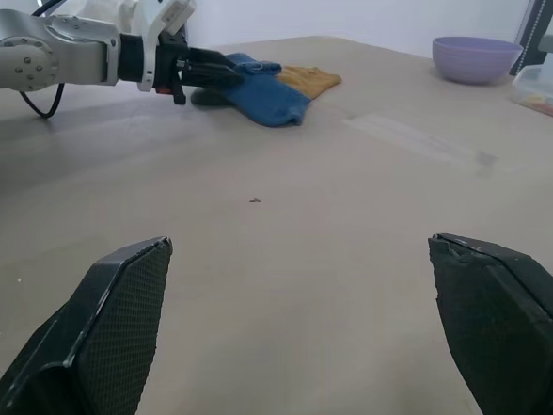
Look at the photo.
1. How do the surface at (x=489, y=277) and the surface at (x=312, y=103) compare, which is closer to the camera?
The surface at (x=489, y=277)
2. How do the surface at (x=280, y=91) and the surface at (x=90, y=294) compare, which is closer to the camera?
The surface at (x=90, y=294)
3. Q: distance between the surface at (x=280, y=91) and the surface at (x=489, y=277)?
About 0.392 meters
